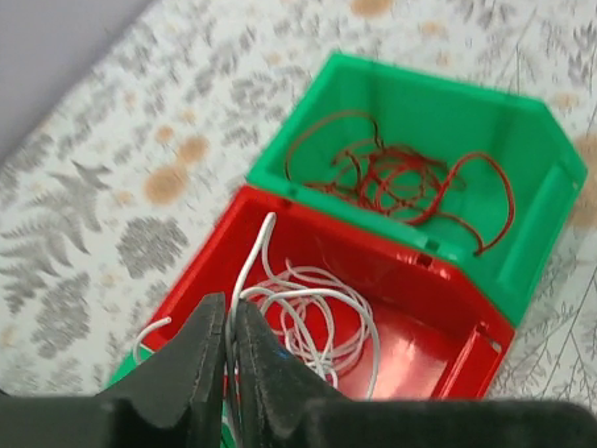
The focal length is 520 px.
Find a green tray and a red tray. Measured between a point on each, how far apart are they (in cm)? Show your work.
Green tray: pixel (447, 119), depth ~ 34.1 cm
Red tray: pixel (447, 339), depth ~ 32.4 cm
Difference across the image ~ 14.3 cm
Depth difference = 34.1 - 32.4 = 1.7 cm
Distance = sqrt(difference across the image**2 + depth difference**2) = sqrt(14.3**2 + 1.7**2) = 14.4 cm
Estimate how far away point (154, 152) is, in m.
0.476
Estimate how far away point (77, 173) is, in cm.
49.1
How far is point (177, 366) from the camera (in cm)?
9.2
